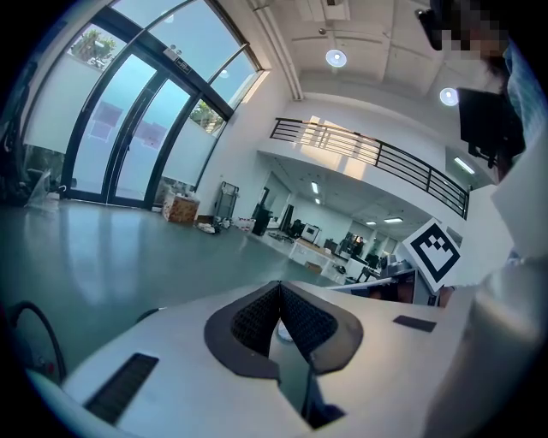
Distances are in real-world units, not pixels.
Point (322,271) lies at a distance from point (370,244) of about 5.75 m.
From the camera's viewpoint, the closer of point (166,257) and point (322,271) is point (166,257).
Point (380,239) is at a depth of 6.66 m.
Measured from the camera, point (364,272) is 2.68 m away.
From the camera, point (370,244) is more distant than point (330,154) by 3.92 m.
The camera sees point (301,227) at a depth of 6.62 m.
